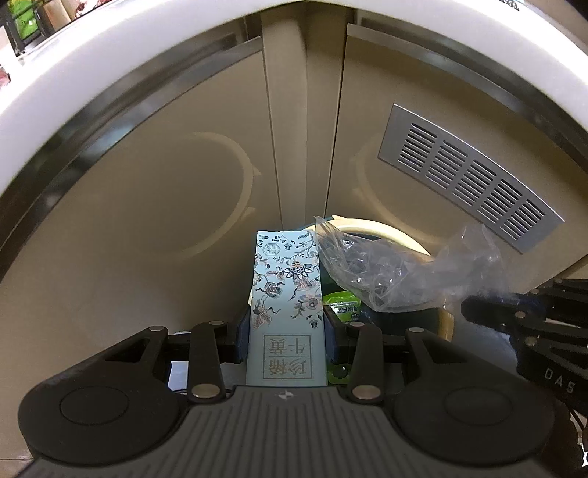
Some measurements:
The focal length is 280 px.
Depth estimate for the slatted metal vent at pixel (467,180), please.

About 24.5cm from the camera.

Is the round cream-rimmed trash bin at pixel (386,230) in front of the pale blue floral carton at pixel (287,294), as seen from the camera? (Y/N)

N

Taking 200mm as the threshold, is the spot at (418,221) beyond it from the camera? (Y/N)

Y

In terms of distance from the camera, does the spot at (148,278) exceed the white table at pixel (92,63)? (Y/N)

Y

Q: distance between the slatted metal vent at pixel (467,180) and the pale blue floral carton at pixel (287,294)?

Roughly 23.9cm.

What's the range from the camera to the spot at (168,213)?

About 22.0cm.

